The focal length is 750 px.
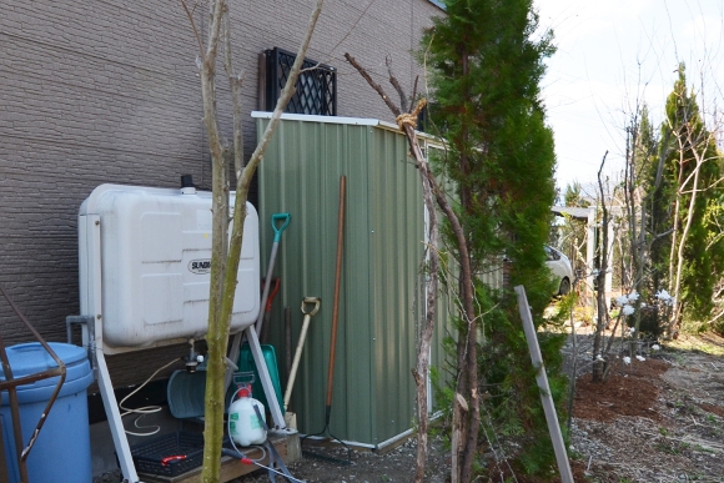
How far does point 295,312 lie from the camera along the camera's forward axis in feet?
19.3

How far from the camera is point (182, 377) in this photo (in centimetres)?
533

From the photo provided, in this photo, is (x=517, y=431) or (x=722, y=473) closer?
(x=517, y=431)

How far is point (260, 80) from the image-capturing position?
21.2 feet

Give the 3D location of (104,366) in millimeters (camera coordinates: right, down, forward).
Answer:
(-1452, 706, 4352)

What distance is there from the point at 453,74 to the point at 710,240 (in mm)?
9127

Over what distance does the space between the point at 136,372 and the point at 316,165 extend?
6.52 feet

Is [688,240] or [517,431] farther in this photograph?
[688,240]

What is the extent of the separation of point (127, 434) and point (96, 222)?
1.63m

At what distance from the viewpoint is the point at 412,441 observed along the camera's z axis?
6.07 m

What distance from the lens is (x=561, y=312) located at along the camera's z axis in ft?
17.0

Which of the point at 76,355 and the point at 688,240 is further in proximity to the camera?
the point at 688,240

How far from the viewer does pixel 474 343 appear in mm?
3991

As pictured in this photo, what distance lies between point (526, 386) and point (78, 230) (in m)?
2.94

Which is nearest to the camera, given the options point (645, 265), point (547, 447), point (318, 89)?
point (547, 447)

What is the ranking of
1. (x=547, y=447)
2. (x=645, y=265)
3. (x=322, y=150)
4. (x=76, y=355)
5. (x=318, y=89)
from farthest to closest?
1. (x=645, y=265)
2. (x=318, y=89)
3. (x=322, y=150)
4. (x=547, y=447)
5. (x=76, y=355)

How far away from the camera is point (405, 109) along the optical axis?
12.1 ft

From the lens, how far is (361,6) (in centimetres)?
803

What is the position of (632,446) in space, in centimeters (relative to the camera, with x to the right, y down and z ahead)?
(225, 170, 612)

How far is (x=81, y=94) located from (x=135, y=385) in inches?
79.6

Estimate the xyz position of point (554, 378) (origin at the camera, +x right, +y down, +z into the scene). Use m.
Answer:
(1.23, 0.87, 4.72)

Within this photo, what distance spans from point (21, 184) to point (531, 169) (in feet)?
9.97

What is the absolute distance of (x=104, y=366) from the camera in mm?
4352
